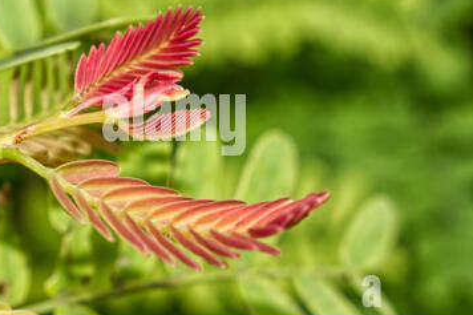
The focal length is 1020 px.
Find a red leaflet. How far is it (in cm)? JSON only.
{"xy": [174, 215], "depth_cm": 11.1}
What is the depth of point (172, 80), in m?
0.11
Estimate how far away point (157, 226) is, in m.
0.11
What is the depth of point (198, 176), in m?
0.15
